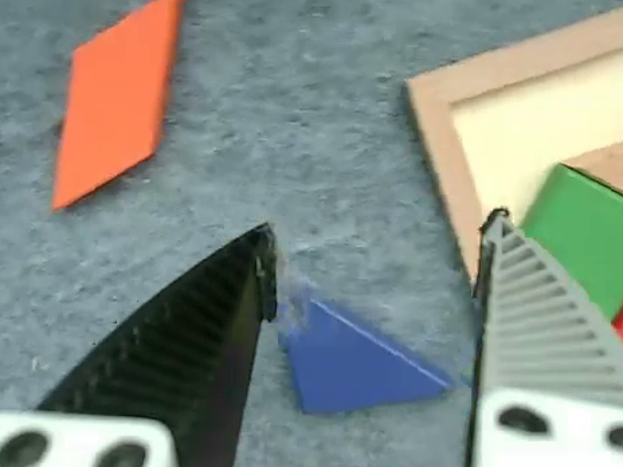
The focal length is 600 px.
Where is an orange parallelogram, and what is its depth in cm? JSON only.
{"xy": [120, 70], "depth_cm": 16.9}
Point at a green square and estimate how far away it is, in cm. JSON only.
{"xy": [603, 235], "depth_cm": 17.2}
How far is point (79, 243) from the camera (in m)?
0.19
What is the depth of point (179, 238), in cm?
18.6
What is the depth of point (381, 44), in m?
0.18
